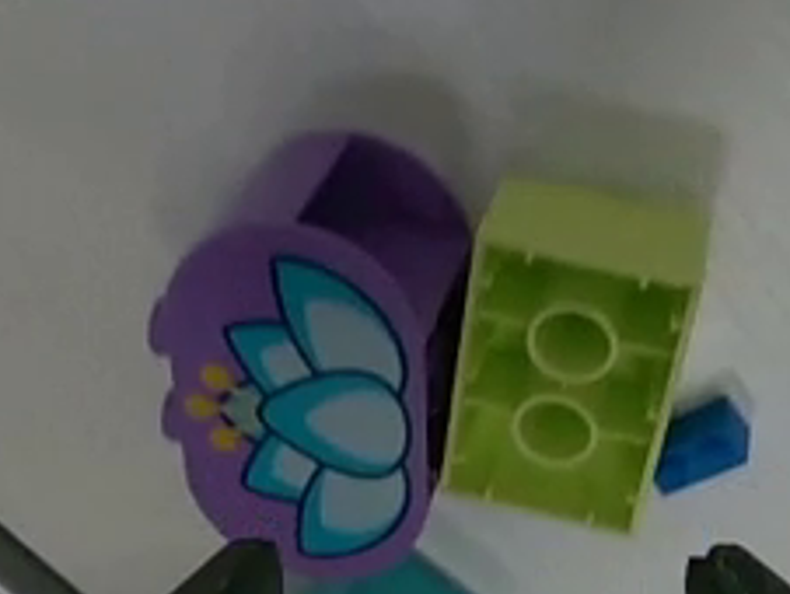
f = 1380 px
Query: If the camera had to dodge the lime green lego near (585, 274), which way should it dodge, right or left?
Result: left
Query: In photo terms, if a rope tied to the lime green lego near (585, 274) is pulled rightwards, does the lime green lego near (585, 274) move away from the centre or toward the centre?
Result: away from the centre
